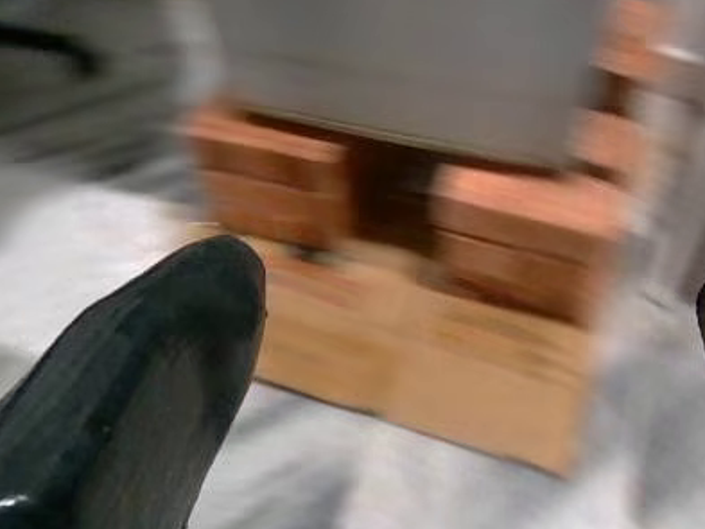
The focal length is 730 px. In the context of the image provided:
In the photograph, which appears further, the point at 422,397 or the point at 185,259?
the point at 422,397

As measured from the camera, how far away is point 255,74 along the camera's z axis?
0.892 m

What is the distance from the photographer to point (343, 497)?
2.853 feet

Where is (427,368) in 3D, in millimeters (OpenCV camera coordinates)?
(100, 135, 949)

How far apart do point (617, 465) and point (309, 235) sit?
20.15 inches

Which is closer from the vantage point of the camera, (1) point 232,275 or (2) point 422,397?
(1) point 232,275

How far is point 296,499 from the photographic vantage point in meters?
0.873

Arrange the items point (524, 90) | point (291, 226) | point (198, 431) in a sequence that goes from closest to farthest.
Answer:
point (198, 431) < point (524, 90) < point (291, 226)

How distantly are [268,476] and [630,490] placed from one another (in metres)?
0.434

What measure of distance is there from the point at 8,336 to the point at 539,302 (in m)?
0.719

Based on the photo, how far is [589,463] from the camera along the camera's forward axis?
0.867 metres

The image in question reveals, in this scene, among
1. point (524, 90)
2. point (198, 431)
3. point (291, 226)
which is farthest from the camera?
point (291, 226)

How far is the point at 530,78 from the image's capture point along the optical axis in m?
0.792

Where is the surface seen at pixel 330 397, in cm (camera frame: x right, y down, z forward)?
(-2.6, 16.8, 93.4)

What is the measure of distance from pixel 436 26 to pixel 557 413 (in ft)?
1.622

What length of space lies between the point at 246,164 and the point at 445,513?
0.504 metres

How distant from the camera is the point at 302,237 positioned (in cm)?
105.6

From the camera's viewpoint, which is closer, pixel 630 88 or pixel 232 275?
pixel 232 275

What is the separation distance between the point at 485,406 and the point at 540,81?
0.405 metres

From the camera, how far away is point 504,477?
2.841ft

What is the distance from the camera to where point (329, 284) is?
1036 mm

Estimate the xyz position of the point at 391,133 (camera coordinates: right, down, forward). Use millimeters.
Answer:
(50, -163, 895)

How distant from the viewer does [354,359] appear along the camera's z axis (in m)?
0.962
